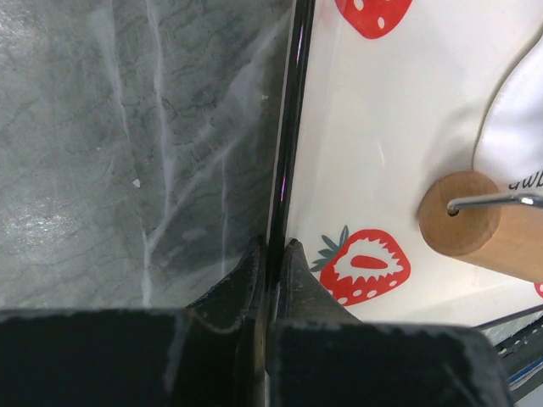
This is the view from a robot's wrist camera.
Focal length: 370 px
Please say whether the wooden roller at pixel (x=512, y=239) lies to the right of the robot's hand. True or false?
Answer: True.
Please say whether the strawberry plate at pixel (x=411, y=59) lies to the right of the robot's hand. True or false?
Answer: True.
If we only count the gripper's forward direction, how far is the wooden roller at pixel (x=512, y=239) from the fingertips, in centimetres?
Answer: That'd be 1.3 centimetres.
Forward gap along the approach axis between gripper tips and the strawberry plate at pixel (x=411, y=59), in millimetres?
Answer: Approximately 54 millimetres.
